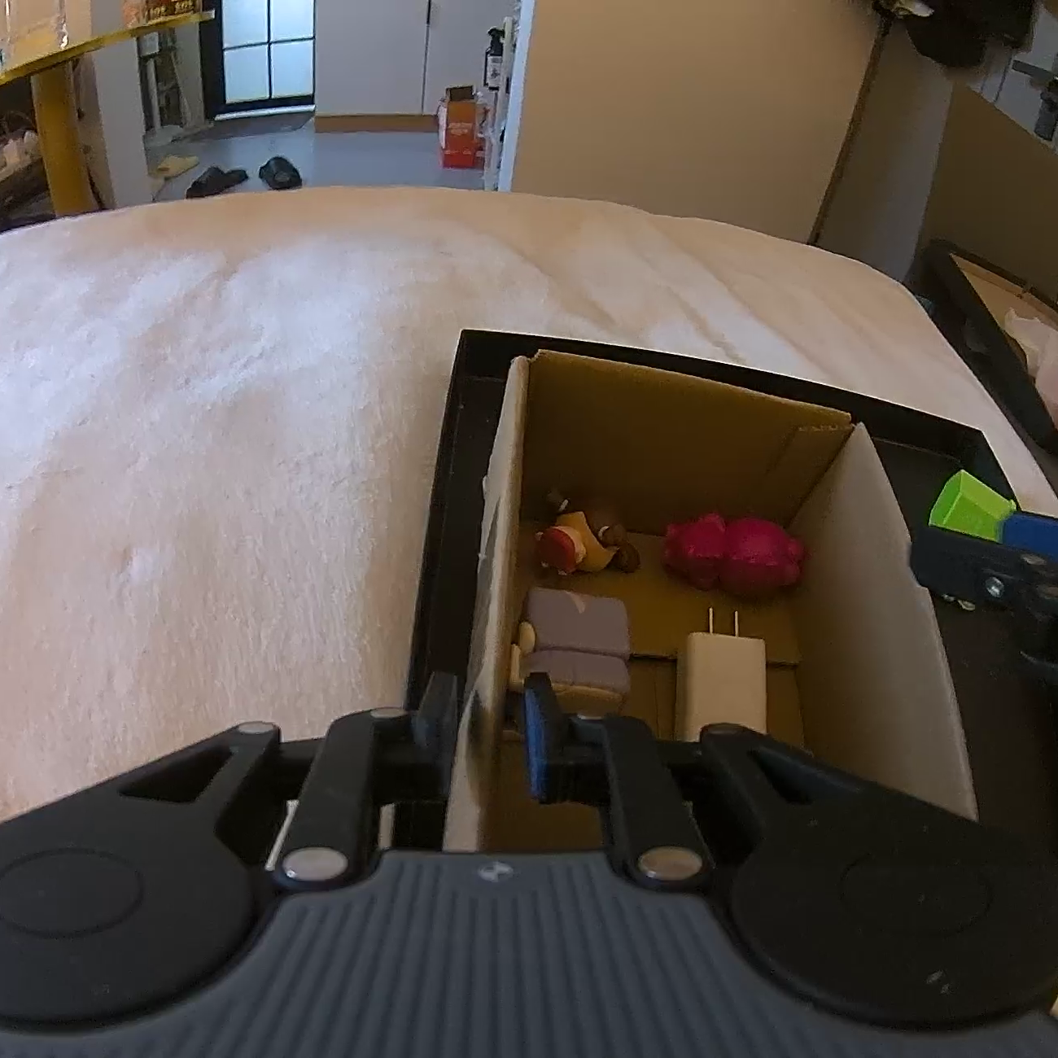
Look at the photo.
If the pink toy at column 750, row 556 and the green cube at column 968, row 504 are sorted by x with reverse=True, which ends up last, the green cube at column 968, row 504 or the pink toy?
The pink toy.
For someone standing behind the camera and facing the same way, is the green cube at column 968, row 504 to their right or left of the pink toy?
Right.
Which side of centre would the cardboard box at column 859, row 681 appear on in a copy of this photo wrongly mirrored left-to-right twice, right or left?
Right.
